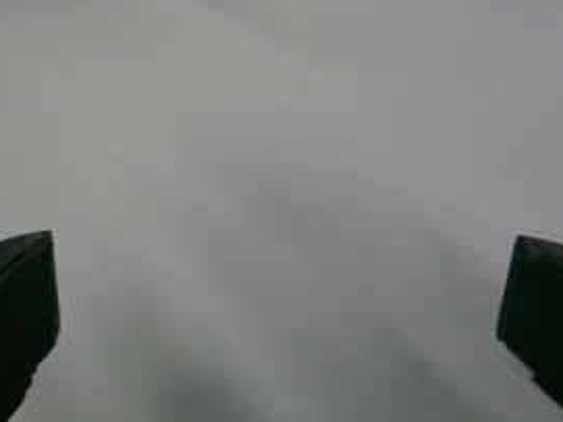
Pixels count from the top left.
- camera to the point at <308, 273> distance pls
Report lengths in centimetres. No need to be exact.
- 13 cm
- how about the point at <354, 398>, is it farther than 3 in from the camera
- yes
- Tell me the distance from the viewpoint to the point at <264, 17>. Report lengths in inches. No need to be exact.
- 8 in
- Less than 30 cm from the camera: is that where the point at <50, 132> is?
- yes
